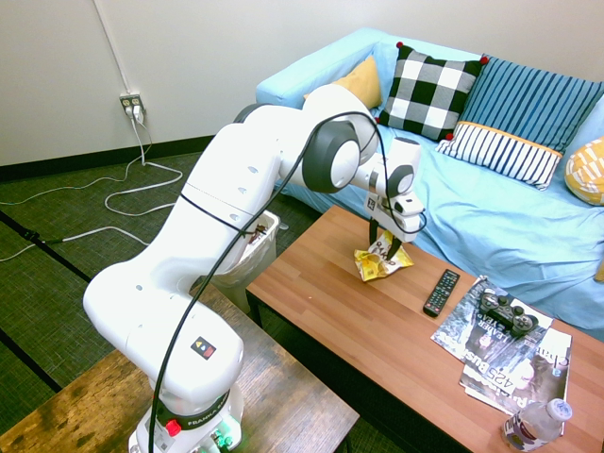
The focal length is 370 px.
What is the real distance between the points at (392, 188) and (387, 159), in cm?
7.3
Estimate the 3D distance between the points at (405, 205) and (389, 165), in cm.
13.6
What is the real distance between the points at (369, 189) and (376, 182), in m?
0.032
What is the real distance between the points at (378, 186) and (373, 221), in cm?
24.4
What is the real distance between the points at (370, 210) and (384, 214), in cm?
6.6
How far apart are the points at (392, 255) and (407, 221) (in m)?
0.144
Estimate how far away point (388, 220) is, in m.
1.018
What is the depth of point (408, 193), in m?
0.960
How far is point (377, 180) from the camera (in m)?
0.865
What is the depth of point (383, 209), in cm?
103.4
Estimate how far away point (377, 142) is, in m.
0.655
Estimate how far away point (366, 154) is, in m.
0.653
